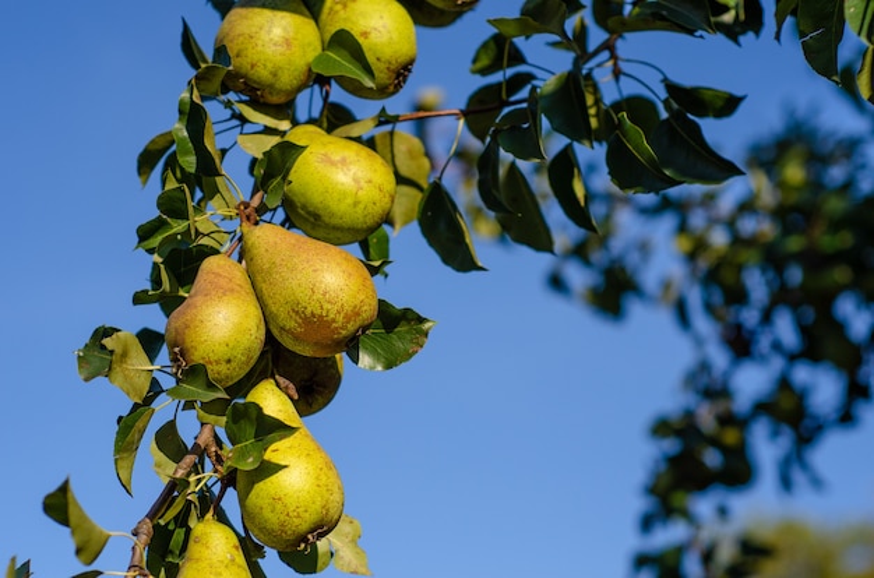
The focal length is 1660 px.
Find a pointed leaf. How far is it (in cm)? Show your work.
Pixel: (689, 152)
Opposite edges: (656, 127), (726, 179)
Span in the image = √((726 - 656)² + (179 - 127)²) = 87 px
Actual span ≈ 5.6 cm
Depth = focal length × actual span / span in the image = 1660 × 5.6 / 87 = 106.9 cm
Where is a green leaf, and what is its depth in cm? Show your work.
Pixel: (405, 172)
Opposite edges: (398, 130), (411, 222)
Span in the image = √((411 - 398)² + (222 - 130)²) = 93 px
Actual span ≈ 6.3 cm
Depth = focal length × actual span / span in the image = 1660 × 6.3 / 93 = 112.5 cm
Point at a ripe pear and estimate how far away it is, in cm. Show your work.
Pixel: (291, 485)
Opposite edges: (272, 380), (298, 549)
Span in the image = √((298 - 272)² + (549 - 380)²) = 171 px
Actual span ≈ 9.2 cm
Depth = focal length × actual span / span in the image = 1660 × 9.2 / 171 = 89.3 cm
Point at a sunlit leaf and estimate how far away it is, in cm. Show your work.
Pixel: (447, 229)
Opposite edges: (427, 187), (467, 271)
Span in the image = √((467 - 427)² + (271 - 187)²) = 93 px
Actual span ≈ 6.1 cm
Depth = focal length × actual span / span in the image = 1660 × 6.1 / 93 = 108.9 cm
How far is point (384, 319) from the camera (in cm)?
95.5
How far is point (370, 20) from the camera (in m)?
1.03
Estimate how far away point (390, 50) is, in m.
1.03
